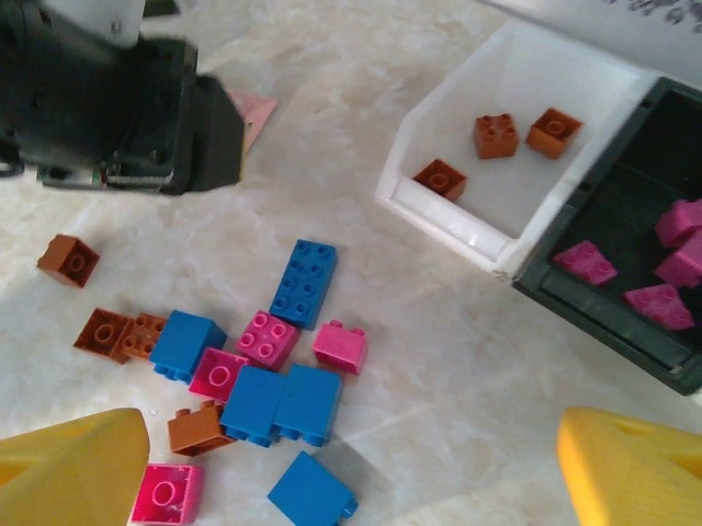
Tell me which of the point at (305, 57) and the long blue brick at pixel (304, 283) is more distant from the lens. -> The point at (305, 57).
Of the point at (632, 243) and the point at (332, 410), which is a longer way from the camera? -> The point at (632, 243) is more distant.
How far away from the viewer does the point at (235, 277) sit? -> It's 34.5 centimeters away.
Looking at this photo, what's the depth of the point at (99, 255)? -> Looks like 36.5 centimeters.
